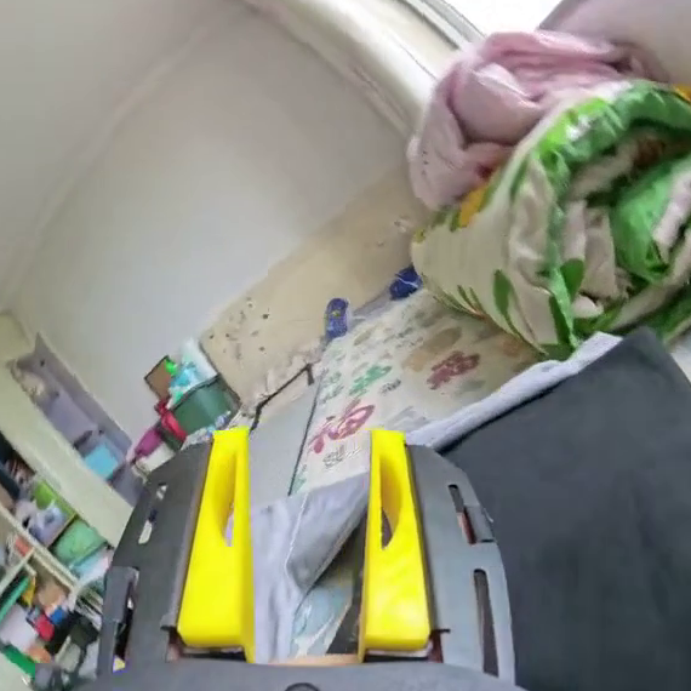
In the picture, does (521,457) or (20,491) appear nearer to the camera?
(521,457)

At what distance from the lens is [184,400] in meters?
2.933

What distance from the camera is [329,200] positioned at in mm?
2954

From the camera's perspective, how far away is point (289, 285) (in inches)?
121.73

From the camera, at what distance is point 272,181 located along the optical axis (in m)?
2.921

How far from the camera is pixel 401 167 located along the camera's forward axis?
2.874 meters

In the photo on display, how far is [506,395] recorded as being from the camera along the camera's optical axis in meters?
0.426

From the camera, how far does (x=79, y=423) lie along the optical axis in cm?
332.0

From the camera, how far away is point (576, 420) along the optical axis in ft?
1.127

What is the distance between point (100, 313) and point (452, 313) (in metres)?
3.516

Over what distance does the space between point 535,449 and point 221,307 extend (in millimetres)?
3178

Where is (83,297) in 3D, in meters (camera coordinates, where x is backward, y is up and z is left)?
(-3.120, 0.698, 2.805)

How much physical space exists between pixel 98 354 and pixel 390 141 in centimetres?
364.8

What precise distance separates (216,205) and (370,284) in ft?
5.135

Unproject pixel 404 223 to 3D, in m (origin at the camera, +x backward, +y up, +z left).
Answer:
(-2.946, 1.062, -0.510)

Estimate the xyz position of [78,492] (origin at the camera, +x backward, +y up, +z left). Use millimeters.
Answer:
(-2647, -1377, 2805)

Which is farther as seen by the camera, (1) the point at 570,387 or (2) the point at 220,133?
(2) the point at 220,133

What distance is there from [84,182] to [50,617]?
4.236m

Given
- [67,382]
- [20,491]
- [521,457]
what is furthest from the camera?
[67,382]

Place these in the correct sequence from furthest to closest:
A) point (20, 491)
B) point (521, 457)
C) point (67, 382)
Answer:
point (67, 382) → point (20, 491) → point (521, 457)

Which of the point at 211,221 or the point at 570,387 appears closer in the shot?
the point at 570,387

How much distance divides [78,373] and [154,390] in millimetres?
1113

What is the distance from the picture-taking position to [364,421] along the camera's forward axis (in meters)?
1.097
